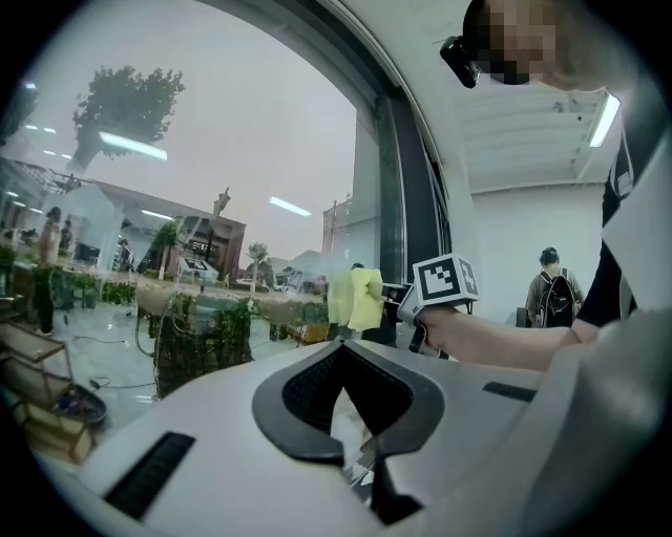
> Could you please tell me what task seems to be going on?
Wiping a window
> Checking: how far is pixel (234,181) from my camera right now, in cm?
36.4
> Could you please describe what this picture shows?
A fisheye view from a gripper shows a person beside a large window holding a device with a black-and-white marker cube and a yellow cloth-like item against the glass, with another person wearing a backpack in the background.
> Distance of pixel (425,188) from the lens, in cm?
56.2
> depth of the point at (355,300)
Use cm.
30.7
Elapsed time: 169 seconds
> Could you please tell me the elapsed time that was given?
The elapsed time given is 169 seconds.
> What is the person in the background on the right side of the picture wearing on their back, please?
It is a dark backpack.
